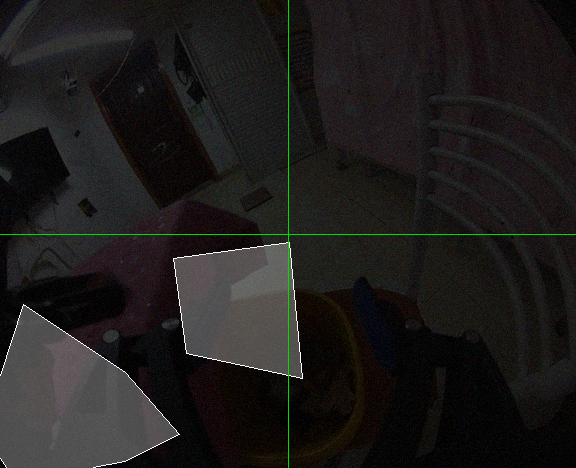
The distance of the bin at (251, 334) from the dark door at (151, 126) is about 268 cm.
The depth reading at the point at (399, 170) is 108 cm.
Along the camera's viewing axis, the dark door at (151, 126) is 201 cm out.
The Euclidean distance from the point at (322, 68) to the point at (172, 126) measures 183 cm.
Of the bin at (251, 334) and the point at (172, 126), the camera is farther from the point at (172, 126).
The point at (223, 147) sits 244 cm from the camera.
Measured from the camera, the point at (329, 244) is 122 cm away.
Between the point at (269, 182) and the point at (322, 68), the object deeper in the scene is the point at (269, 182).
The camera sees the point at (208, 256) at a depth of 36 cm.
